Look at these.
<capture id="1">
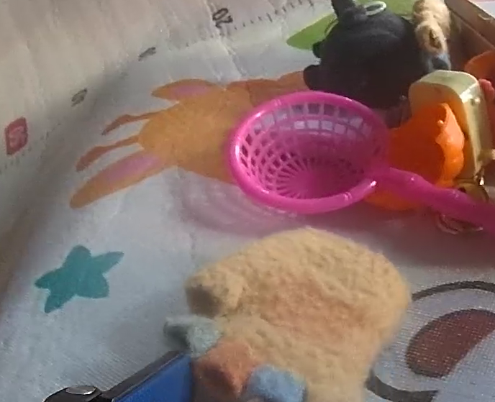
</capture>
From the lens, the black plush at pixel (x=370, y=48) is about 30.9 cm away.
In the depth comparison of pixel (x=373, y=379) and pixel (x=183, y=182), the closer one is pixel (x=373, y=379).
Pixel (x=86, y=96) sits 63.1 cm from the camera.
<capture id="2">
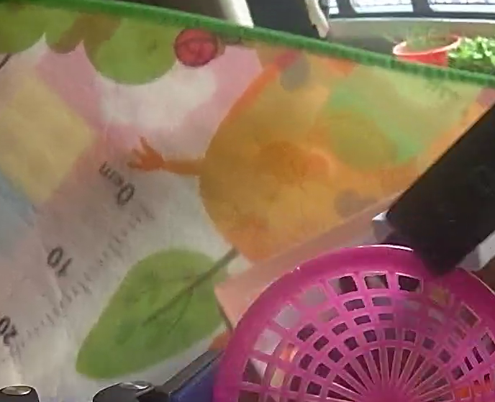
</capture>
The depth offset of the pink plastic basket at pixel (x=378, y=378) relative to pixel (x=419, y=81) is -39.4 cm.
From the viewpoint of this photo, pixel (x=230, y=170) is 52.2 cm away.
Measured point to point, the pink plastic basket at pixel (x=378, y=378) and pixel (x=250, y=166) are 41.0 cm apart.
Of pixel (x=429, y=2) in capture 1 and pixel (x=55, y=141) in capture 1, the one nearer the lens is pixel (x=429, y=2) in capture 1.
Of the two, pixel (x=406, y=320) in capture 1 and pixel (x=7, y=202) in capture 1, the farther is pixel (x=7, y=202) in capture 1.
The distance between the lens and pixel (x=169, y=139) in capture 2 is 51.4 cm.
